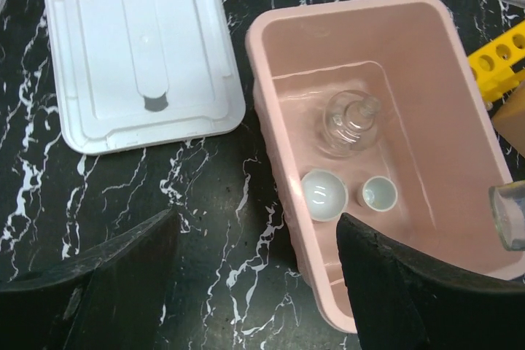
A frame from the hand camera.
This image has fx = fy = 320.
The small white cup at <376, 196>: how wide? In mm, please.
Around 47mm
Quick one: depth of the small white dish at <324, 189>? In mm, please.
Around 394mm
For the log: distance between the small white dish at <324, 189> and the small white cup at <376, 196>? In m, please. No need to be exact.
Around 0.07m
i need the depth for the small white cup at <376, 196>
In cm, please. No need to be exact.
Around 40cm
